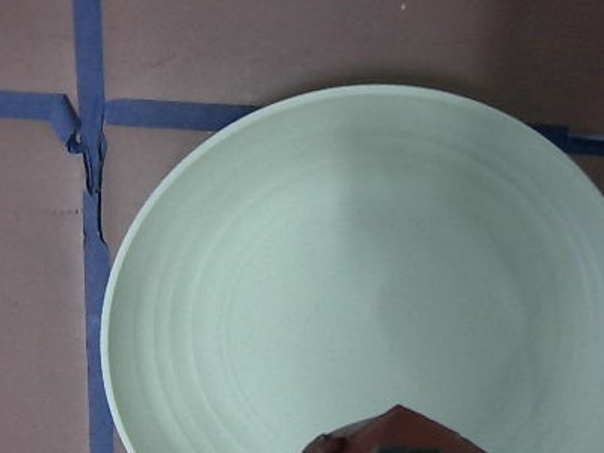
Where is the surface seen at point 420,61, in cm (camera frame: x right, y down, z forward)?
(4.3, -6.0, 25.4)

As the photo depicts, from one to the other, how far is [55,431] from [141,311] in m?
0.08

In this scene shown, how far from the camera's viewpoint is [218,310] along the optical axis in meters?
0.28

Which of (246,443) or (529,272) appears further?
(246,443)

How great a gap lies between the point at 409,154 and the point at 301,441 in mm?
126

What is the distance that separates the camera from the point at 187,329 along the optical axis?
276 millimetres

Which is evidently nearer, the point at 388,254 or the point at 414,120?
the point at 414,120

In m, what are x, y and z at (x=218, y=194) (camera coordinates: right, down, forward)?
(-0.030, -0.012, 0.259)

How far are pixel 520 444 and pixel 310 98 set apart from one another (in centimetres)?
16.3

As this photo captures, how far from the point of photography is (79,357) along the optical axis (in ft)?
0.96

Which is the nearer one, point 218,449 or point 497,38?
point 497,38

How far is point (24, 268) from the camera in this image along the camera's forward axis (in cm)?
28.4

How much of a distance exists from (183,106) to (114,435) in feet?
0.46

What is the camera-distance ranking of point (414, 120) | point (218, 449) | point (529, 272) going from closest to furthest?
point (414, 120), point (529, 272), point (218, 449)

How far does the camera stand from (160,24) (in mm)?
258

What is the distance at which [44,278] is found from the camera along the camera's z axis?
11.22 inches

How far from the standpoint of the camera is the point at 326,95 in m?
0.23

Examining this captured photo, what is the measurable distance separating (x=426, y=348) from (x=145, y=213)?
0.393 feet

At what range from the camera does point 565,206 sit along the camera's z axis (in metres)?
0.24

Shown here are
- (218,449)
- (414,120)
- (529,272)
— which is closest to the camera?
(414,120)

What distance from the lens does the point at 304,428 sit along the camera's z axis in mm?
287

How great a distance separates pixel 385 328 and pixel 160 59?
5.21 inches

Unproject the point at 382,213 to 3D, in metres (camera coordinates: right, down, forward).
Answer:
(0.031, -0.005, 0.264)
